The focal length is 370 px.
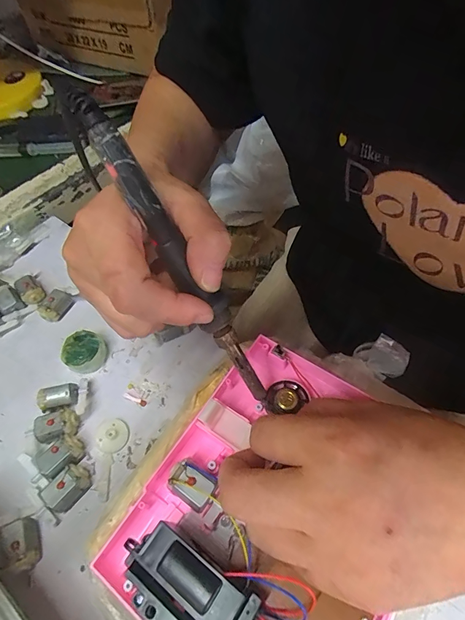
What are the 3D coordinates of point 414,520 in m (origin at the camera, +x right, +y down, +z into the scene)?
(0.070, 0.081, 0.142)

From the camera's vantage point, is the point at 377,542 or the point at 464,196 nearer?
the point at 377,542

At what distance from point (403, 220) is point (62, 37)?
690 millimetres

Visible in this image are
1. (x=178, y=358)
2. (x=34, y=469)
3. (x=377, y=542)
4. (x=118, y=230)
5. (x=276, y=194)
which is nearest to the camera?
(x=377, y=542)

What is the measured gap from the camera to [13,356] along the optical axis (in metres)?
0.317

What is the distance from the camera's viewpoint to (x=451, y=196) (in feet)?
0.591

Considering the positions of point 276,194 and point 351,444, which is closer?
point 351,444

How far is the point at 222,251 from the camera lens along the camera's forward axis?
0.183 m

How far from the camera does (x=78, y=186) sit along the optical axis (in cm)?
44.2

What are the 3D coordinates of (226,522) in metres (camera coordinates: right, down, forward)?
(-0.003, 0.117, 0.202)

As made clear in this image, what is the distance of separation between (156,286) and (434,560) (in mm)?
158

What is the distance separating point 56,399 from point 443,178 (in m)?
0.284

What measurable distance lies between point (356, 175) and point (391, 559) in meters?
0.189

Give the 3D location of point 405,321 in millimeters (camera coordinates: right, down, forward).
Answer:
(146, 10, 309)

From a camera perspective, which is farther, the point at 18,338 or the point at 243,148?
the point at 243,148

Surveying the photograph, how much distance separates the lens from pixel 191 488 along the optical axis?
201mm

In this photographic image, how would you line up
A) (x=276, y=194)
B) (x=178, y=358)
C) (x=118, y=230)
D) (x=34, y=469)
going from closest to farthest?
(x=118, y=230) → (x=34, y=469) → (x=178, y=358) → (x=276, y=194)

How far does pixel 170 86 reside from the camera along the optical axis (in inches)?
13.58

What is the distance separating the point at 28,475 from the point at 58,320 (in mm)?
133

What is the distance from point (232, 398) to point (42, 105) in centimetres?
57.2

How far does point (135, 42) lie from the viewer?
0.563 metres

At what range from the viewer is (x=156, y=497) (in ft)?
0.699

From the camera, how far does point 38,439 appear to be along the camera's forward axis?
26.2cm
